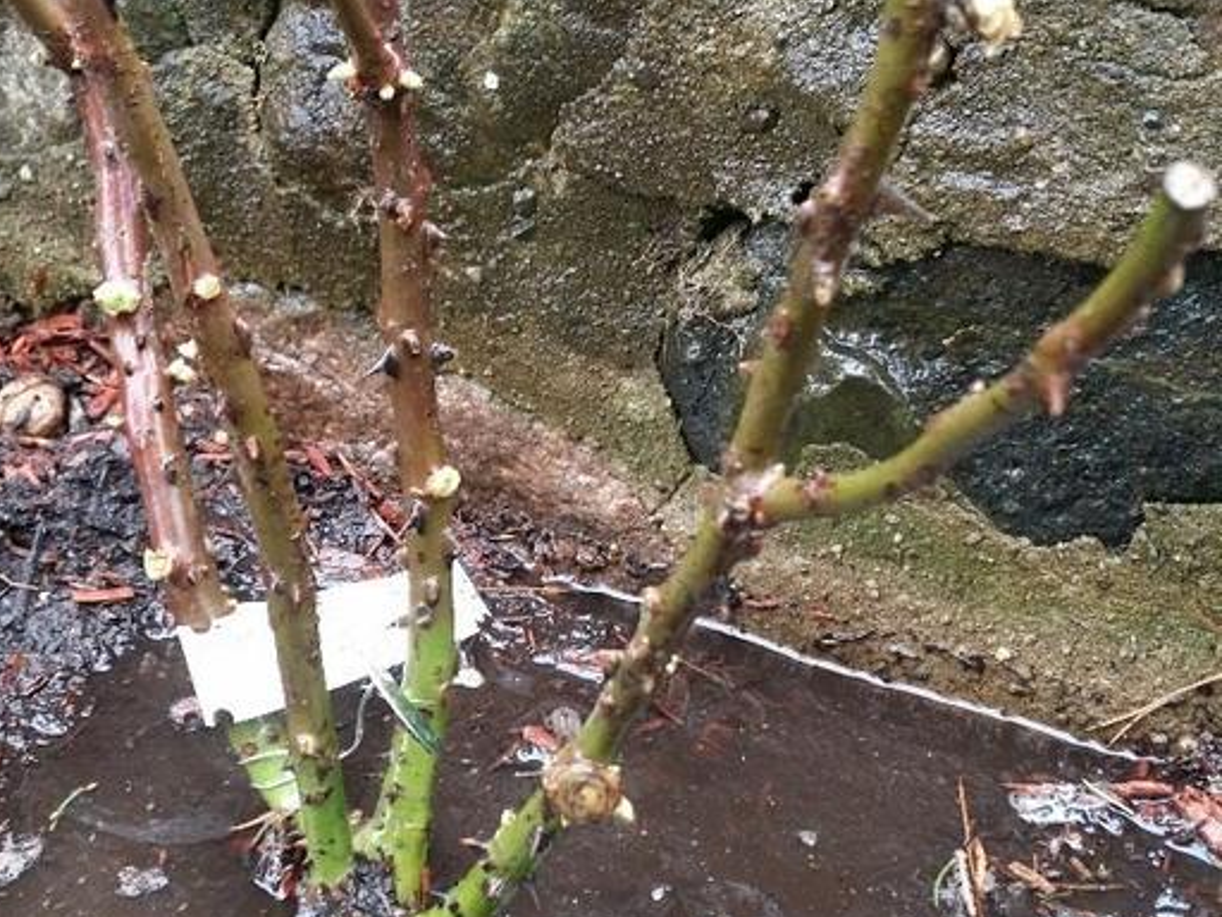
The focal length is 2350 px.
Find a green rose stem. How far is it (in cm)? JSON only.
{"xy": [371, 41], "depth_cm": 69.2}
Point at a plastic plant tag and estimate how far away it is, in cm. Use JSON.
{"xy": [342, 643], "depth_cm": 85.6}
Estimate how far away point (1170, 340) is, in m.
0.853
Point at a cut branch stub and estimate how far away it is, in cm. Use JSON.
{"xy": [168, 232], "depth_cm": 69.8}
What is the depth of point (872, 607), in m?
0.938
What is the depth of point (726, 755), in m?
0.898
